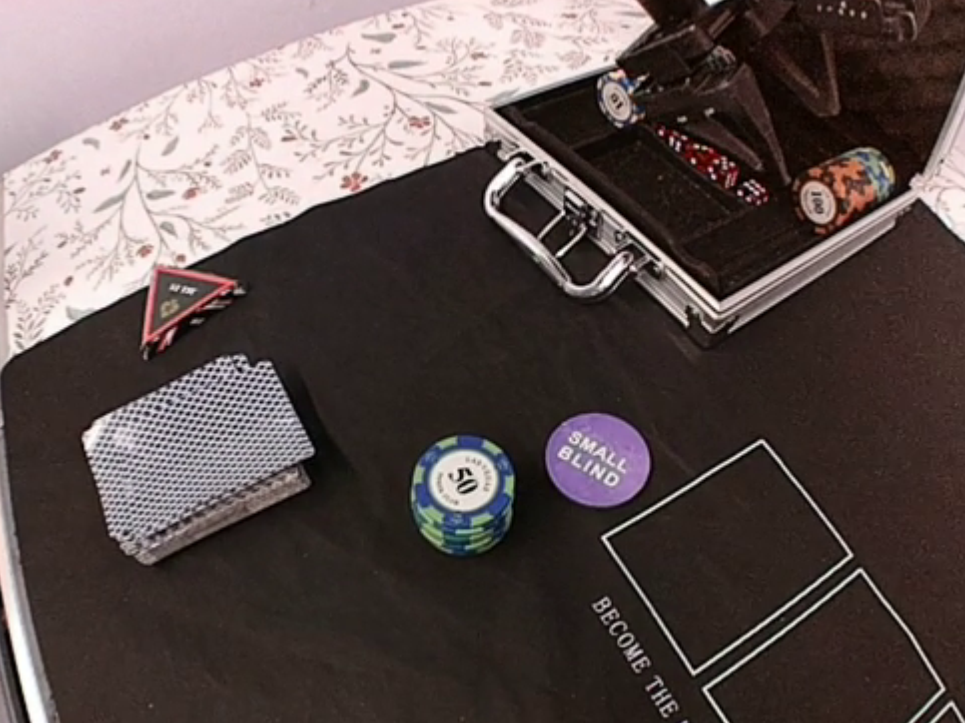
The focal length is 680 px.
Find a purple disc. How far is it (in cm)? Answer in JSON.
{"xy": [598, 456], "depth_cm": 29.9}
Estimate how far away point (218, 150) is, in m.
0.443
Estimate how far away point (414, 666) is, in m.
0.260
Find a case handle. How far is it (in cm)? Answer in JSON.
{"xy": [602, 286], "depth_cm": 33.3}
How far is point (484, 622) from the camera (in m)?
0.268
